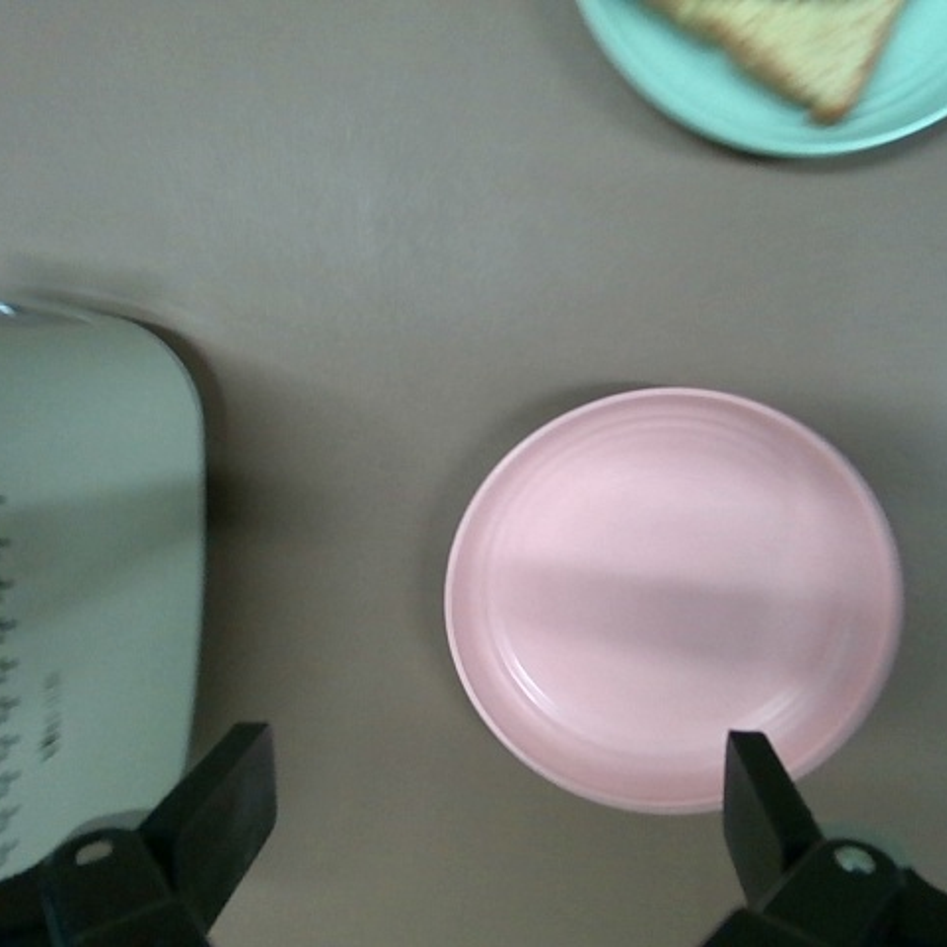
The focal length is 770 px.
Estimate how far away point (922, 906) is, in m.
0.10
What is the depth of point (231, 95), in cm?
32.5
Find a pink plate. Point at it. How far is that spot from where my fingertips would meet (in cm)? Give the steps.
Where the fingertips would meet: at (500, 771), depth ≈ 16.4 cm
Pink plate: at (671, 596), depth ≈ 36.0 cm
Ahead = object depth - fingertip depth = 36.0 - 16.4 = 19.6 cm
Right of the fingertips ≈ 6.8 cm
Down from the fingertips ≈ -0.8 cm
Straight-line distance = √(ahead² + right² + down²) = √(19.6² + 6.8² + (-0.8)²) = 20.8 cm
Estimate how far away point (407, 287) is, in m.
0.34
